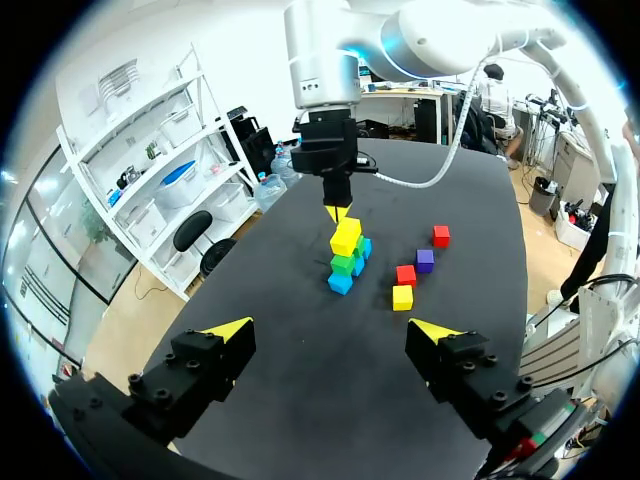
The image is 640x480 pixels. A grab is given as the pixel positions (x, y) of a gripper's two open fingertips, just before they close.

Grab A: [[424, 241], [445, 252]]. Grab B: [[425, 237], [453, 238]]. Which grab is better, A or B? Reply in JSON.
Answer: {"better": "B", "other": "slips"}

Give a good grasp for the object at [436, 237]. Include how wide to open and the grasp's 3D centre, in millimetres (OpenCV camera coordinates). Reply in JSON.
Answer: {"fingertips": [[427, 239], [451, 240]], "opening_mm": 52, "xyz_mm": [221, -10, 383]}

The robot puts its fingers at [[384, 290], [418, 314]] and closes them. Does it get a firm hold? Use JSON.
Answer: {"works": true}

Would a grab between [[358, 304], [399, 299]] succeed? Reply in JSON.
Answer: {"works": false, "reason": "finger_hits_object"}

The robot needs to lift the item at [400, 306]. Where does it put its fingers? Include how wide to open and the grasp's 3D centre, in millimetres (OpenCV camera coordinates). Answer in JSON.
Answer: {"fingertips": [[386, 302], [416, 299]], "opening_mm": 52, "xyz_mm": [118, 93, 323]}

